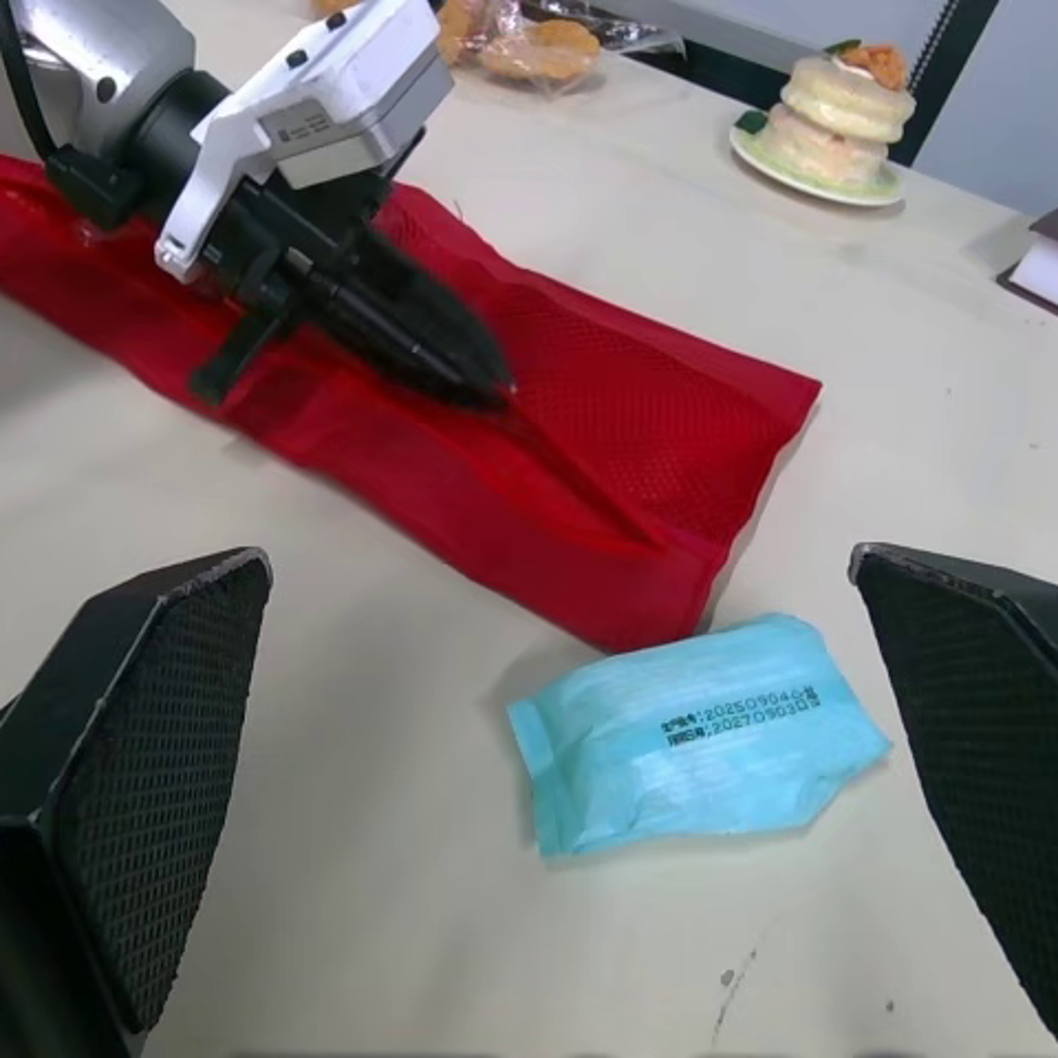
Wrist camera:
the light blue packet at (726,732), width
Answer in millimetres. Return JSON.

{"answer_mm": 47}

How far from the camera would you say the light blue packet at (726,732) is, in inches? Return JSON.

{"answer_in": 8.3}

